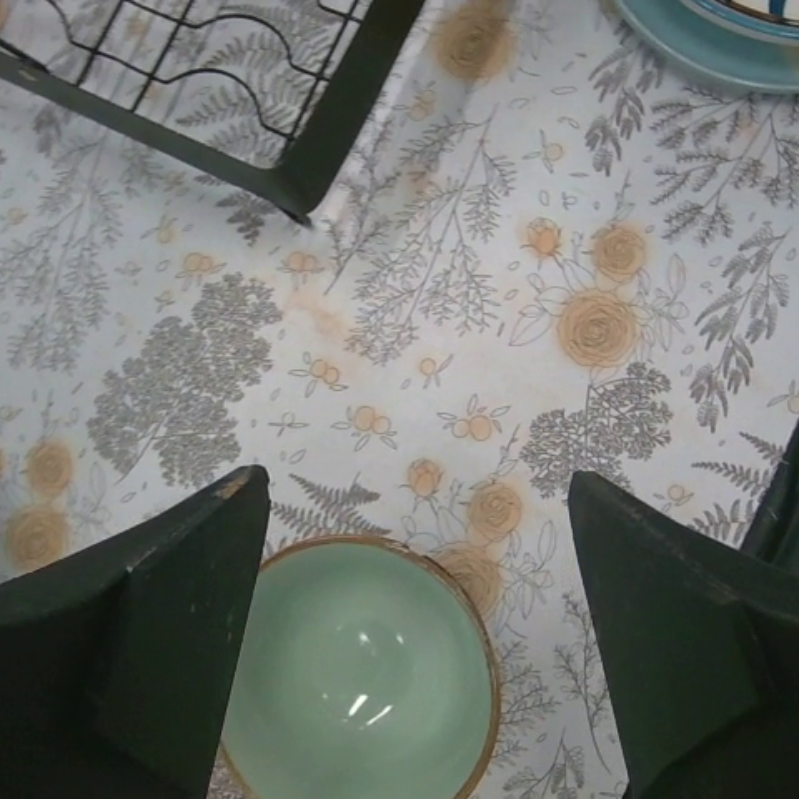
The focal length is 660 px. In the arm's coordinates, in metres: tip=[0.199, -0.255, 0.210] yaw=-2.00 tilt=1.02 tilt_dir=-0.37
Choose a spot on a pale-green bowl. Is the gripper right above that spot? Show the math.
Pale-green bowl: pixel (363, 698)
Going straight down, the gripper lands at: (460, 491)
Offset right in the picture ~ -0.042 m
Offset up in the picture ~ -0.092 m
Picture right, in the arm's axes = (cos(yaw), sin(yaw)) = (cos(-2.00), sin(-2.00)) = (-0.416, -0.909)
Picture up, in the arm's axes = (-sin(yaw), cos(yaw)) = (0.909, -0.416)
Move = offset right * picture right + offset up * picture up = -0.042 * (-0.416, -0.909) + (-0.092) * (0.909, -0.416) = (-0.066, 0.076) m
Target = tip + move = (0.199, -0.255) + (-0.066, 0.076) = (0.133, -0.179) m
Distance to move = sqrt((-0.066)**2 + 0.076**2) = 0.101 m
Lined up (within 0.02 m)? 0.101 >= 0.02, so no
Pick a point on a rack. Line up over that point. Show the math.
Rack: pixel (257, 92)
Going straight down, the gripper lands at: (460, 491)
Offset right in the picture ~ -0.113 m
Offset up in the picture ~ 0.224 m
Picture right, in the arm's axes = (cos(yaw), sin(yaw)) = (cos(-2.00), sin(-2.00)) = (-0.416, -0.909)
Picture up, in the arm's axes = (-sin(yaw), cos(yaw)) = (0.909, -0.416)
Move = offset right * picture right + offset up * picture up = -0.113 * (-0.416, -0.909) + 0.224 * (0.909, -0.416) = (0.251, 0.010) m
Target = tip + move = (0.199, -0.255) + (0.251, 0.010) = (0.450, -0.245) m
Distance to move = sqrt(0.251**2 + 0.010**2) = 0.251 m
Already lined up (within 0.02 m)? 0.251 >= 0.02, so no
